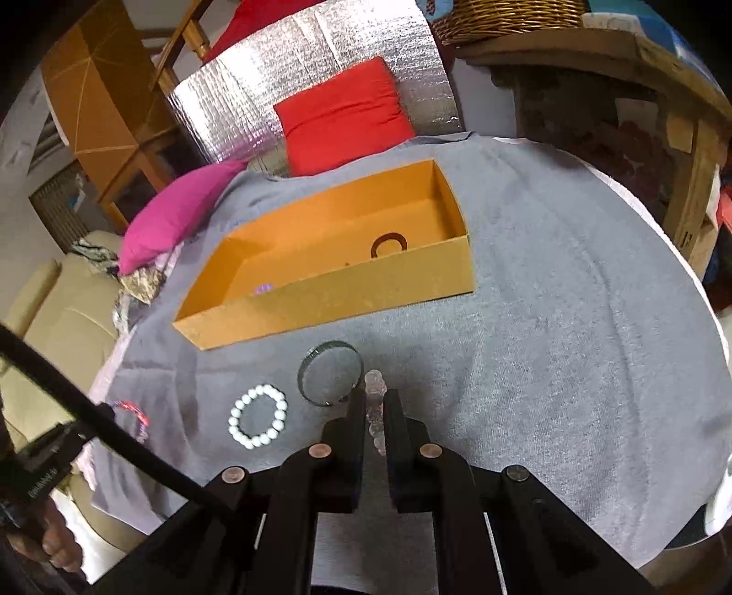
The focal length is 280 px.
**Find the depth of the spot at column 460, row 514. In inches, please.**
approx. 1.9 inches

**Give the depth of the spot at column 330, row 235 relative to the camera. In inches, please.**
approx. 15.7 inches

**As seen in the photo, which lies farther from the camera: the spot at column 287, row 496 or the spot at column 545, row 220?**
the spot at column 545, row 220

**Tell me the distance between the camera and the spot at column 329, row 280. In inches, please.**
approx. 9.4 inches

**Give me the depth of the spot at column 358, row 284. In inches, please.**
approx. 9.5 inches

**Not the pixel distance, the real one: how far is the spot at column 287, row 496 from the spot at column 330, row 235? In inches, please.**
approx. 15.2 inches

